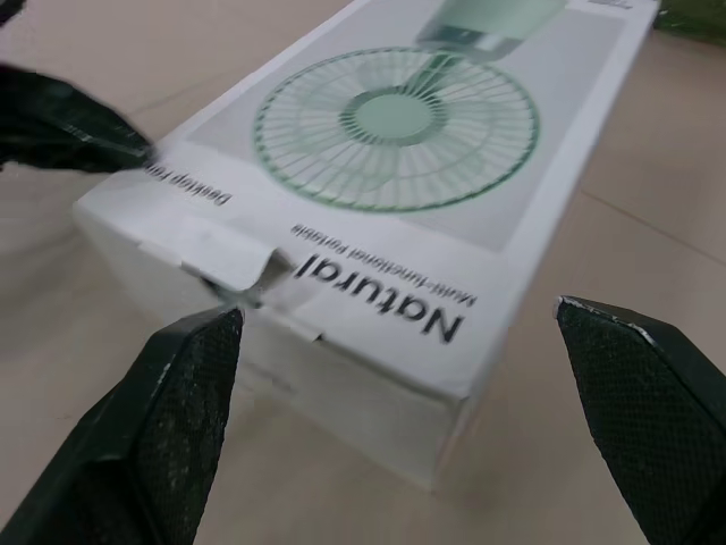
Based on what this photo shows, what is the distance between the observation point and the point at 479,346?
0.11 meters

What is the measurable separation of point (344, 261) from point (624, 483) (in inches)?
3.13

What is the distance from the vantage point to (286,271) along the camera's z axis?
12.2 centimetres

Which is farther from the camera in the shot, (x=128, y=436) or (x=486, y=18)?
(x=486, y=18)

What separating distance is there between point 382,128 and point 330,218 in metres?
0.05

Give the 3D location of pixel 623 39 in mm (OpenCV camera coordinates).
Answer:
(109, -99, 189)

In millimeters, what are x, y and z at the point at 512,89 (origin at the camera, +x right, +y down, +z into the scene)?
(55, -69, 168)

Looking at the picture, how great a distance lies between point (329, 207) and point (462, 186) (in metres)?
0.04

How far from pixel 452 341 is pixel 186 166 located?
109 mm

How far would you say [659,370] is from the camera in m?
0.07

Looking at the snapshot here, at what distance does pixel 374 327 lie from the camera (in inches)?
4.36

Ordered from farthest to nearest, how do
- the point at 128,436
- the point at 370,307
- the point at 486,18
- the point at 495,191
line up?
1. the point at 486,18
2. the point at 495,191
3. the point at 370,307
4. the point at 128,436

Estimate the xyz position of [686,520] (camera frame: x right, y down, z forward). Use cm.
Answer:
(4.5, 3.5, 6.2)

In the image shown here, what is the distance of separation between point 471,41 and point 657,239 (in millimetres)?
149

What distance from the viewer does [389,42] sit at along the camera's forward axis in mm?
195

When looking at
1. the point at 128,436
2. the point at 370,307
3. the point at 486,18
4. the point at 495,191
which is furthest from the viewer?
the point at 486,18

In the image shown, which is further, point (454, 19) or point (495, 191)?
point (454, 19)

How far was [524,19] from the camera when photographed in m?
0.20

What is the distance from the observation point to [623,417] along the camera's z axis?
7.7 cm

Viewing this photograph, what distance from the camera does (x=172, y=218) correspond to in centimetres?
13.9

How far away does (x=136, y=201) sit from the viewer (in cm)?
14.6

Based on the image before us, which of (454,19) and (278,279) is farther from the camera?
(454,19)
